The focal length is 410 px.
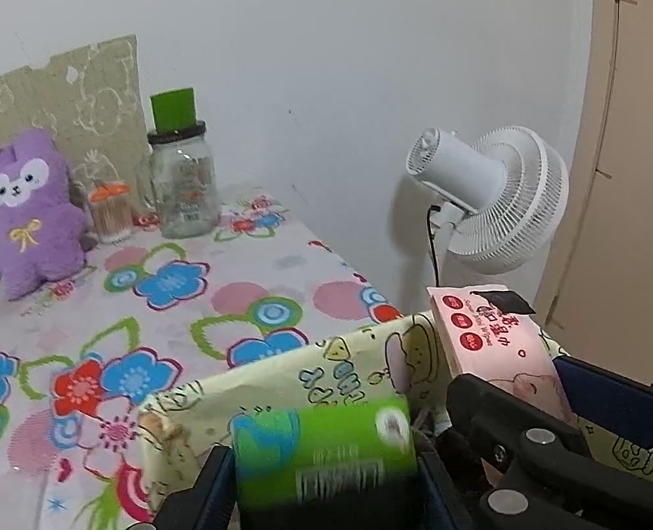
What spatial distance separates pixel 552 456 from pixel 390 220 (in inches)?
31.44

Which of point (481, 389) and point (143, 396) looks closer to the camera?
point (481, 389)

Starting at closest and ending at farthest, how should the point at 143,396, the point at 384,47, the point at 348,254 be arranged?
the point at 143,396, the point at 384,47, the point at 348,254

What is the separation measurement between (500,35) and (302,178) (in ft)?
1.845

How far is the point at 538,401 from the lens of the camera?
0.120 metres

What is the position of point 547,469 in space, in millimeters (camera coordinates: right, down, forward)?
(43, 36, 61)

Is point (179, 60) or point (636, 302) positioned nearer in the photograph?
point (179, 60)

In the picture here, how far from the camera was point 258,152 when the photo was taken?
0.650 meters

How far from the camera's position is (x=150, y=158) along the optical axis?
0.462 metres

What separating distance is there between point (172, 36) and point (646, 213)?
1.075 metres

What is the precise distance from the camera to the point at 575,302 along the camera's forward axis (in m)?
1.076

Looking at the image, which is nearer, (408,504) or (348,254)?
(408,504)

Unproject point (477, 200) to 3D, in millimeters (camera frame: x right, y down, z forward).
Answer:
(259, -120, 666)

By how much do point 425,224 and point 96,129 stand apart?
27.10 inches

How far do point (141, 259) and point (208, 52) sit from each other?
12.97 inches

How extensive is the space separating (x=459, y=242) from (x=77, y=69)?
0.684 meters

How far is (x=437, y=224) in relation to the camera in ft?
2.270

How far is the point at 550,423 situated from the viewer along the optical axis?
8.2cm

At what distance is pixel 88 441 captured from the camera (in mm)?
236

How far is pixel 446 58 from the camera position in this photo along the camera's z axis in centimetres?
71.9

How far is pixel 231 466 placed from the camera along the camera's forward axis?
0.098 meters

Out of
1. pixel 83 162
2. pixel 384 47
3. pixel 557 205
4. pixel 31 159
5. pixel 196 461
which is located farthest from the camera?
pixel 384 47

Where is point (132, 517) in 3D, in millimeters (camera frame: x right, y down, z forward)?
(-119, 146, 188)
